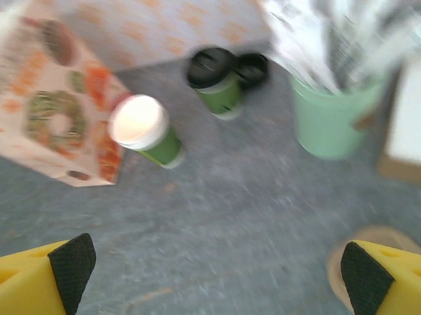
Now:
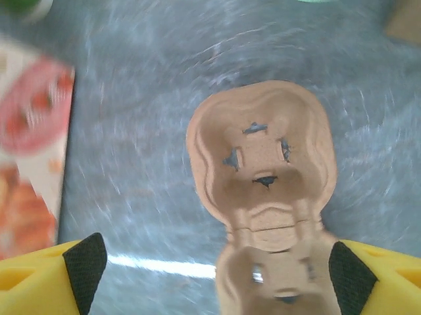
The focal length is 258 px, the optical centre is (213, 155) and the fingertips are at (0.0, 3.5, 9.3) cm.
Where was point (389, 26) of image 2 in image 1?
[378, 167]
